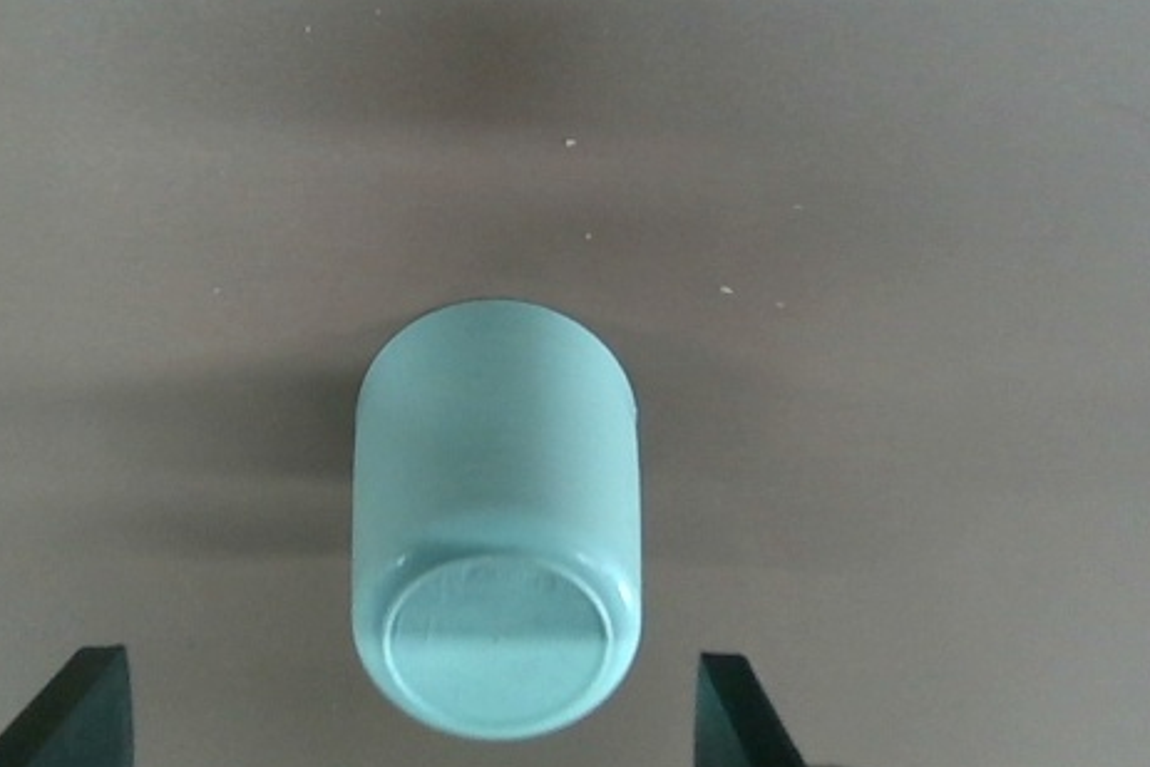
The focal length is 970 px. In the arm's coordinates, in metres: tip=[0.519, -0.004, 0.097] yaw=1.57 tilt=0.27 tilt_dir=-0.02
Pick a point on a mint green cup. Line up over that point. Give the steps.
Mint green cup: pixel (498, 507)
Spot straight below the gripper: (429, 618)
Error right in the image ≈ 0.013 m
Error up in the image ≈ 0.019 m
Image right, in the arm's axes = (cos(yaw), sin(yaw)) = (cos(1.57), sin(1.57)) = (0.001, 1.000)
Image up, in the arm's axes = (-sin(yaw), cos(yaw)) = (-1.000, 0.001)
Move = error right × image right + error up × image up = 0.013 × (0.001, 1.000) + 0.019 × (-1.000, 0.001) = (-0.019, 0.013) m
Goal = tip + move = (0.519, -0.004) + (-0.019, 0.013) = (0.500, 0.009) m
Distance to move = √((-0.019)² + 0.013²) = 0.023 m
Lined up before the move (within 0.02 m)? 0.023 ≥ 0.02, so no
